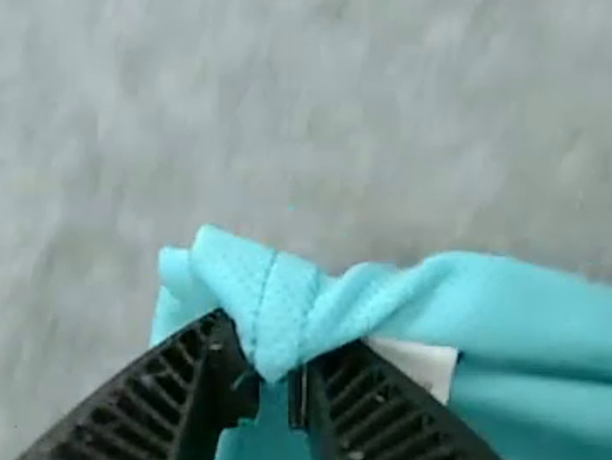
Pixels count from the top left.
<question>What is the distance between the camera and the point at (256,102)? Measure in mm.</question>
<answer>about 214 millimeters</answer>
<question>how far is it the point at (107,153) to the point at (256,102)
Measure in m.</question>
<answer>about 0.043 meters</answer>
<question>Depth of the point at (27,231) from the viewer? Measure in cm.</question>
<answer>about 20.1 centimeters</answer>
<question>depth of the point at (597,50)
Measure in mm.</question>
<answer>about 218 millimeters</answer>
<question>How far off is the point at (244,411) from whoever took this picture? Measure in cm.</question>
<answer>about 12.1 centimeters</answer>
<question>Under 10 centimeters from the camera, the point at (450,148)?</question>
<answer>nope</answer>
